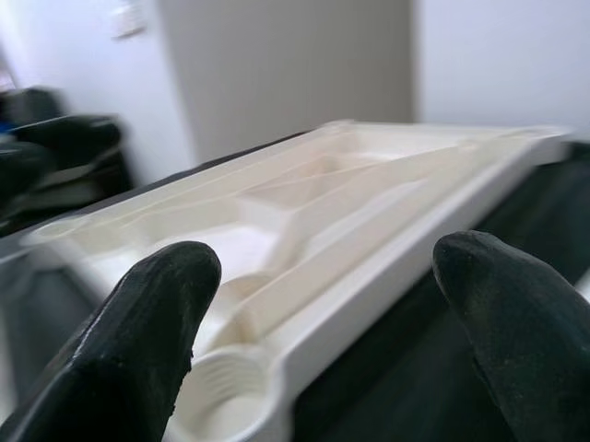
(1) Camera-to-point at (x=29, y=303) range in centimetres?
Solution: 31.5 centimetres.
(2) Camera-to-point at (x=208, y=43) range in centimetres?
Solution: 81.8 centimetres.
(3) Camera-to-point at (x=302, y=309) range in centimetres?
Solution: 20.7 centimetres.
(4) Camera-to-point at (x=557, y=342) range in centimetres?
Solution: 6.1 centimetres.
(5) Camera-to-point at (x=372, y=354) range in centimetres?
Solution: 20.6 centimetres.
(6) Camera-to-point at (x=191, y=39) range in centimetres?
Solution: 80.9 centimetres.
